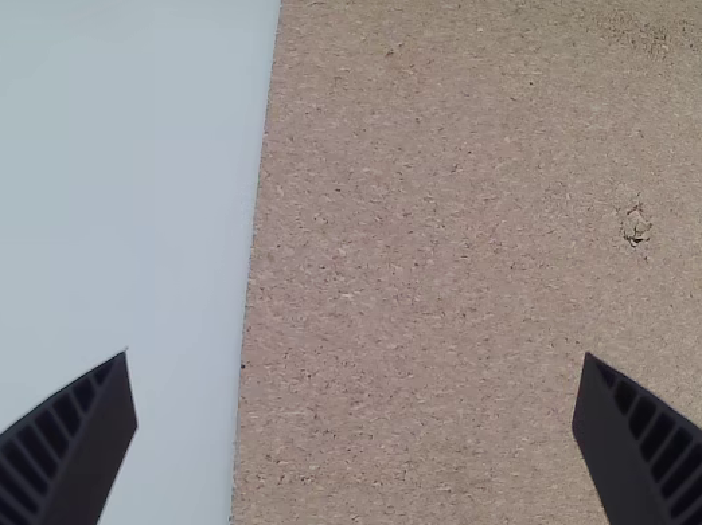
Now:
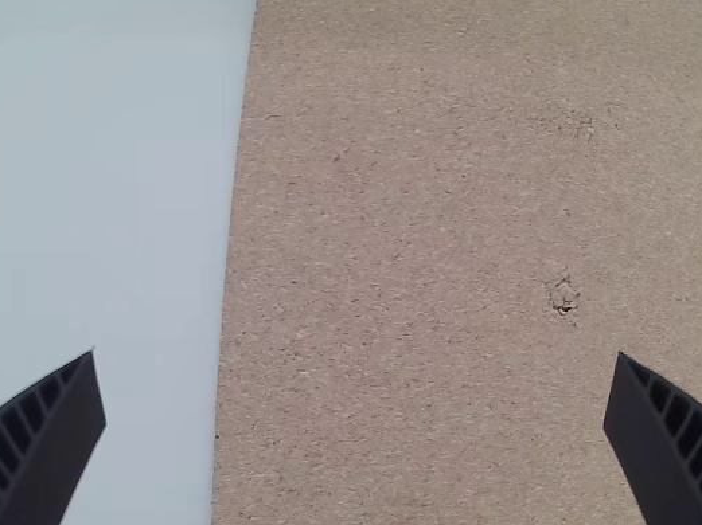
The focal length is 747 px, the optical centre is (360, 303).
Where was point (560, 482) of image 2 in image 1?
hidden
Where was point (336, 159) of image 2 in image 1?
[389, 53]
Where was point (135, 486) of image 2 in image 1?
[144, 424]
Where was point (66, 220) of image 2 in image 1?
[73, 115]
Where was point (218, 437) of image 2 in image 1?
[245, 366]
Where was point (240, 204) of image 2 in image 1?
[277, 99]
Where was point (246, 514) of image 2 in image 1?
[274, 458]
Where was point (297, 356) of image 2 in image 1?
[339, 276]
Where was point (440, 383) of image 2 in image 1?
[499, 314]
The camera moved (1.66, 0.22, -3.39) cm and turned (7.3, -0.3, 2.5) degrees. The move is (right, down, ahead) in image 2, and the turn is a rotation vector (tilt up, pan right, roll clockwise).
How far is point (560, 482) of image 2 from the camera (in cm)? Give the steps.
Match in image 1: hidden, so can't triangulate
Estimated depth ≈ 24.9 cm
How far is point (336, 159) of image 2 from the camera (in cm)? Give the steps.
Match in image 1: (389, 53)
Lens distortion: too large to triangulate
Estimated depth ≈ 26.5 cm
